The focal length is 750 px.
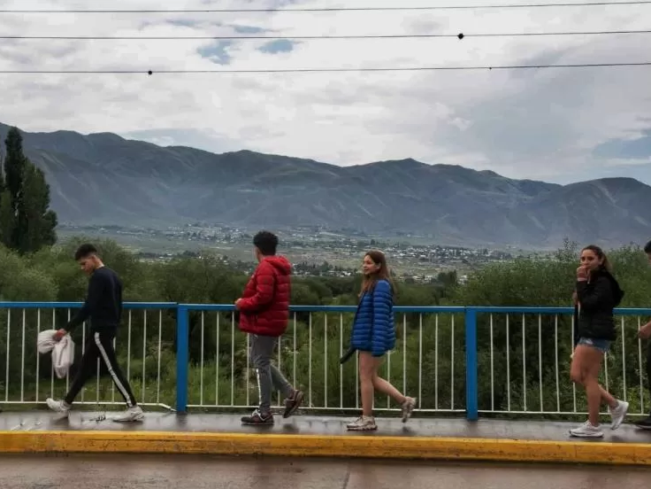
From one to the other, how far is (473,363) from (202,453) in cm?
274

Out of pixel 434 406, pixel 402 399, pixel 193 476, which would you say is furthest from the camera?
pixel 434 406

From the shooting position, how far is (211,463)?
6168mm

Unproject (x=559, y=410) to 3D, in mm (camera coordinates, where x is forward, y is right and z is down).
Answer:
(7798, 2413, 1711)

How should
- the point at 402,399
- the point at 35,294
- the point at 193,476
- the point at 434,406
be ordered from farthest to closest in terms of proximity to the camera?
the point at 35,294 > the point at 434,406 > the point at 402,399 > the point at 193,476

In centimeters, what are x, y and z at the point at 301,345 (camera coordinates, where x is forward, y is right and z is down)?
(862, -28, 115)

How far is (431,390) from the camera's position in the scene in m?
14.0

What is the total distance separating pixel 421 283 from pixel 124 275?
98.4 ft

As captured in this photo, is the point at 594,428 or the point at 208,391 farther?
the point at 208,391

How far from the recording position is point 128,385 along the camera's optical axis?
280 inches

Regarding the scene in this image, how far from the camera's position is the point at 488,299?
54.3 metres

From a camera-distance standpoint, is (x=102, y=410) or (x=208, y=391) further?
(x=208, y=391)

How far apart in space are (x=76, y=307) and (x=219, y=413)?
5.98ft

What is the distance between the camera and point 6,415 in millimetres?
7290

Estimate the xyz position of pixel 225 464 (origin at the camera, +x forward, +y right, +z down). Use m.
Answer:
(6.13, -0.82, 1.80)

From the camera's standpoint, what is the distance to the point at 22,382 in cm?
943

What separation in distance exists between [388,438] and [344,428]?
0.58 metres

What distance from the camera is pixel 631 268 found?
170 ft

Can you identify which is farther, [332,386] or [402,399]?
[332,386]

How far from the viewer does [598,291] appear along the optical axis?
6.34m

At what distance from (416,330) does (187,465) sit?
398cm

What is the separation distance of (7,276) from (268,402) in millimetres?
56264

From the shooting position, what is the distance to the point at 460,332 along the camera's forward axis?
11.2 m
